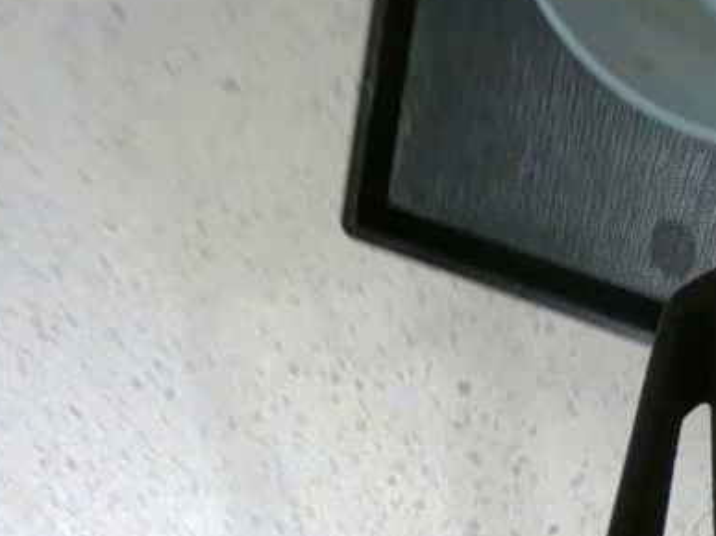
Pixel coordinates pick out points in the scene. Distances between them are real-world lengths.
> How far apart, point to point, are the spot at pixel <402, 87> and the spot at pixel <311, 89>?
They're about 2.7 centimetres apart.
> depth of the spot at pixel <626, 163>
Roughly 29.0 centimetres from the viewpoint.
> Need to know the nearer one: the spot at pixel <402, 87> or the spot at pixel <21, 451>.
Pretty sure it's the spot at pixel <402, 87>.
